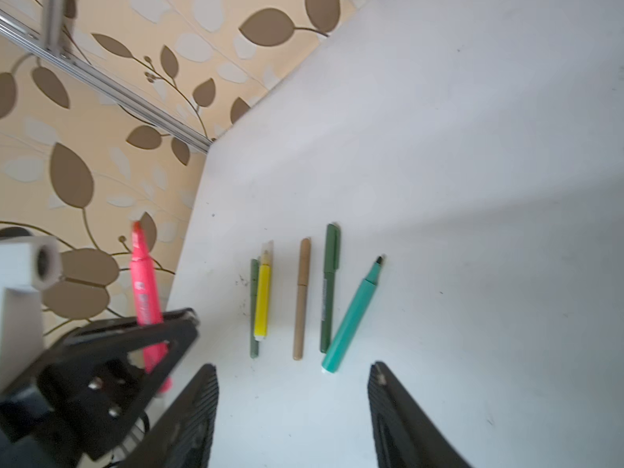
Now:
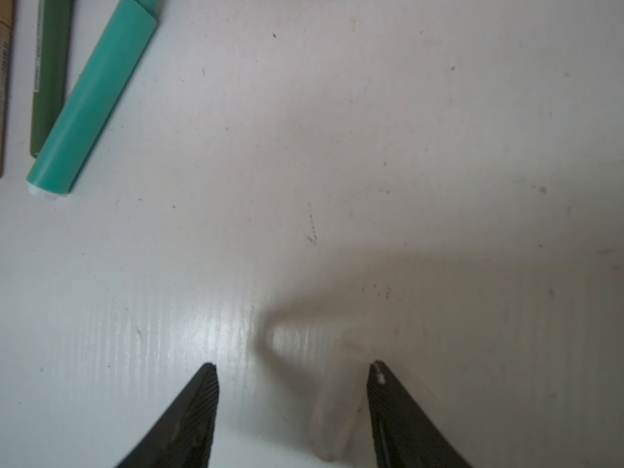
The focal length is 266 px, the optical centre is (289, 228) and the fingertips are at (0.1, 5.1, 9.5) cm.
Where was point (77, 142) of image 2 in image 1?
[343, 347]
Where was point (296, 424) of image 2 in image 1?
out of view
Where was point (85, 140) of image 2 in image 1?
[345, 345]
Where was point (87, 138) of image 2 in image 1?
[346, 344]
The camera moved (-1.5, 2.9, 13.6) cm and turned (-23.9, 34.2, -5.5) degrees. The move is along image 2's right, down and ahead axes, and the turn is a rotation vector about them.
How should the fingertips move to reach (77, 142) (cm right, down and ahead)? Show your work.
In image 1: (343, 347)
Lens distortion: small
Without the rotation = (343, 347) rotated by (23.9, -34.2, 5.5) degrees = (171, 226)
Parallax in x = 171 - 77 = 94 px
Pixels from centre = 171 - 289 = -118 px
Depth = (focal length * move right - pixels from centre * move ahead) / parallax = (266 * (-1.5) - (-118) * 13.6) / 94 = (-399 - (-1604.8)) / 94 = 1205.8 / 94 = 12.8 cm
Right of the camera ~ -10.2 cm
Down from the camera ~ -3.8 cm
From the fingertips = (right, down, depth) - fingertips = (-10.2, -3.8, 12.8) - (0.1, 5.1, 9.5) = (-10.3, -8.9, 3.3) cm
Is that point where the fingertips would close? no
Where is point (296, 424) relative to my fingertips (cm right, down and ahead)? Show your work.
In image 1: out of view, so can't triangulate
Depth by eye ~ 11.3 cm
Right of the camera ~ 0.3 cm
Down from the camera ~ 7.8 cm
From the fingertips = (right, down, depth) - fingertips = (0.3, 7.8, 11.3) - (0.1, 5.1, 9.5) = (0.2, 2.7, 1.8) cm
Is that point where the fingertips would close? no
